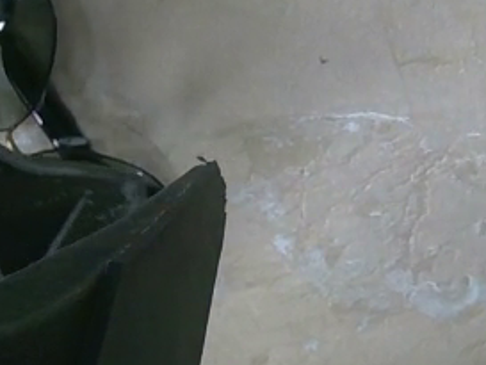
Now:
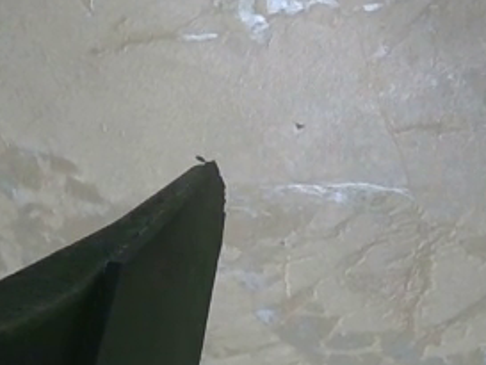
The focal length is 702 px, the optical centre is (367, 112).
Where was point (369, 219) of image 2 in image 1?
[376, 147]
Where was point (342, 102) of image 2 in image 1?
[359, 39]
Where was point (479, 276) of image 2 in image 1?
[466, 200]
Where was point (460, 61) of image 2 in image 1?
[453, 2]
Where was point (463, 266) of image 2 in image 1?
[453, 190]
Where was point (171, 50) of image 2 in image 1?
out of view
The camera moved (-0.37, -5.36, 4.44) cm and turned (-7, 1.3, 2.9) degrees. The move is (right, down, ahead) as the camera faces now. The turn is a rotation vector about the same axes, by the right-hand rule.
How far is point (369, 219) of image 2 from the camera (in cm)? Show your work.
In image 1: (376, 147)
Lens distortion: small
With the camera's turn undone = (376, 147) rotated by (7, -1.3, -2.9) degrees = (360, 61)
Parallax in y = 61 - 219 = -158 px
Pixels from centre = 61 - 112 = -51 px
Depth = (focal length · move down - pixels from centre · move ahead) / parallax = (702 · (-5.36) - (-51) · 4.44) / (-158) = (-3762.72 - (-226.44)) / (-158) = -3536.28 / (-158) = 22.4 cm
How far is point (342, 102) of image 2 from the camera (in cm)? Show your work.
In image 1: (359, 39)
Lens distortion: small
With the camera's turn undone = (359, 39) rotated by (7, -1.3, -2.9) degrees = (337, -48)
Parallax in y = -48 - 102 = -150 px
Pixels from centre = -48 - 112 = -160 px
Depth = (focal length · move down - pixels from centre · move ahead) / parallax = (702 · (-5.36) - (-160) · 4.44) / (-150) = (-3762.72 - (-710.4)) / (-150) = -3052.32 / (-150) = 20.3 cm
